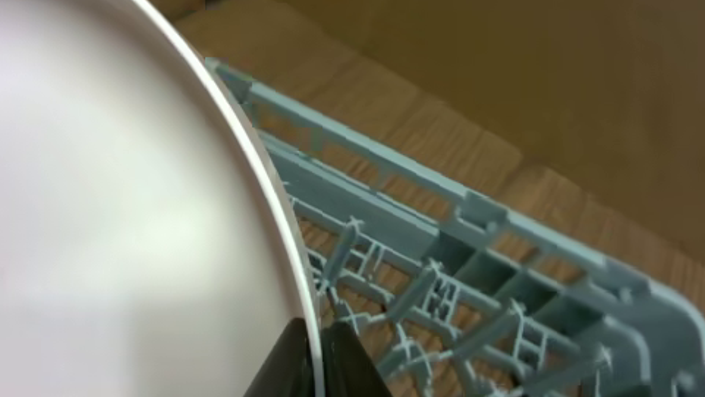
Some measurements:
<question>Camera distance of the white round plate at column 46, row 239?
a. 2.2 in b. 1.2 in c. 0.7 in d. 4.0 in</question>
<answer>d. 4.0 in</answer>
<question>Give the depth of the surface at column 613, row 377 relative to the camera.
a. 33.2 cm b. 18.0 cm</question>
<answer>a. 33.2 cm</answer>
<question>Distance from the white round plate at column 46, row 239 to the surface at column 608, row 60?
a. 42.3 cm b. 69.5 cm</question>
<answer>a. 42.3 cm</answer>
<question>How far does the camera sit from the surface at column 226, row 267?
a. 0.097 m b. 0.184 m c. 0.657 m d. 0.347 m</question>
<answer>a. 0.097 m</answer>
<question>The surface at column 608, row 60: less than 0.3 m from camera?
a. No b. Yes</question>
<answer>a. No</answer>
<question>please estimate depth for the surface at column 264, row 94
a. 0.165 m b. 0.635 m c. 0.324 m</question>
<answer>c. 0.324 m</answer>
